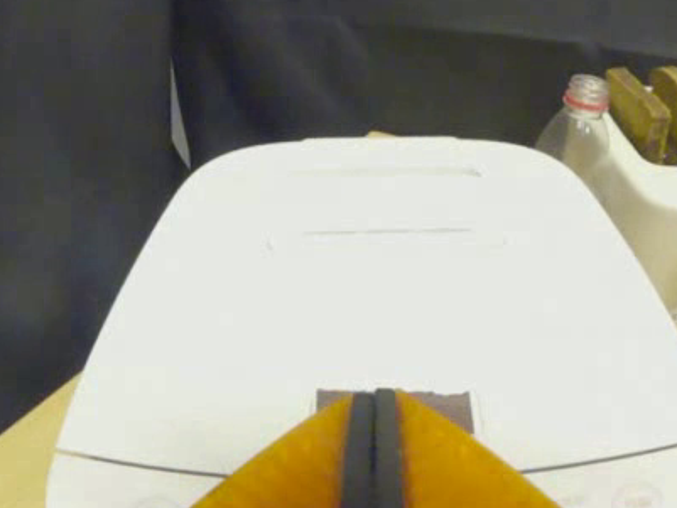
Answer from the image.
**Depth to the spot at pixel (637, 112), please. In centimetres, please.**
roughly 39.4 centimetres

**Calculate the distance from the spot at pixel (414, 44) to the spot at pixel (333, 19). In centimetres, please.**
roughly 13.0 centimetres

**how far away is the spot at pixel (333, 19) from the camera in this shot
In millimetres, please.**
roughly 708 millimetres

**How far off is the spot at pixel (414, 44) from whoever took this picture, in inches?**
roughly 26.8 inches

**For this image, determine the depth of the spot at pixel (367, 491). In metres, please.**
roughly 0.104 metres

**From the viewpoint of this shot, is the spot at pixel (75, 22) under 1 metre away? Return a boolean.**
true

